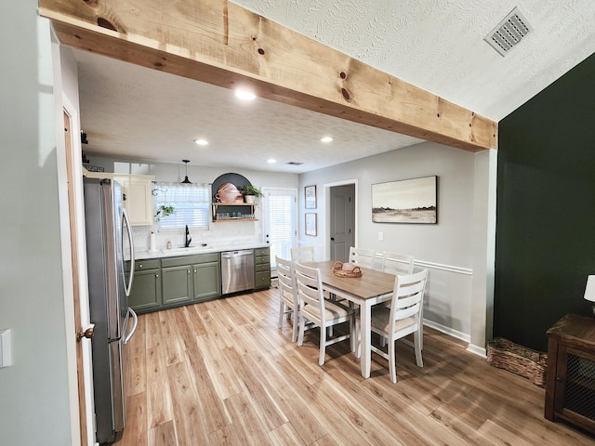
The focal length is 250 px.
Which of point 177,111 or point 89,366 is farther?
point 177,111

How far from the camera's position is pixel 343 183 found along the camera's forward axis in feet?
14.8

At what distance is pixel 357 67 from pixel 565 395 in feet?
8.55

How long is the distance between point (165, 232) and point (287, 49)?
3.98 m

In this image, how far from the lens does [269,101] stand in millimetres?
2004

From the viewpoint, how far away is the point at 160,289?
375 centimetres

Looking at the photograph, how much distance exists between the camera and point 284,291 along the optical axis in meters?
3.13

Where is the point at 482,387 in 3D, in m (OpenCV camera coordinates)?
(1.55, 1.39, 2.10)

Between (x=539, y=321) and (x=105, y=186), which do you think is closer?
(x=105, y=186)

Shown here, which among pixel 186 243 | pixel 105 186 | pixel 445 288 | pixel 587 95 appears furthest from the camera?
pixel 186 243

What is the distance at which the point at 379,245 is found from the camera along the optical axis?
3852 millimetres

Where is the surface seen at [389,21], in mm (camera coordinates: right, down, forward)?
(494, -1086, 1343)

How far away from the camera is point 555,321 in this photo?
2205mm

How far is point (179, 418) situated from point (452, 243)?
3177mm

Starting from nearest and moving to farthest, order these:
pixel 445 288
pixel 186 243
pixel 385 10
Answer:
pixel 385 10, pixel 445 288, pixel 186 243

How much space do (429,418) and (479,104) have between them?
258 centimetres

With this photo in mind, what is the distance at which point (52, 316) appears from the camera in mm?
893

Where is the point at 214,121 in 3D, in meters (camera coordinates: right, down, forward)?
(-0.80, -0.98, 2.38)

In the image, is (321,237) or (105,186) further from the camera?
(321,237)

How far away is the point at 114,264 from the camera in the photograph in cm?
154

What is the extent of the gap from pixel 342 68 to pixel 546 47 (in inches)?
63.2

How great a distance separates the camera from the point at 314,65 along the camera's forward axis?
134cm

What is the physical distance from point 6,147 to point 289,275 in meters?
2.38
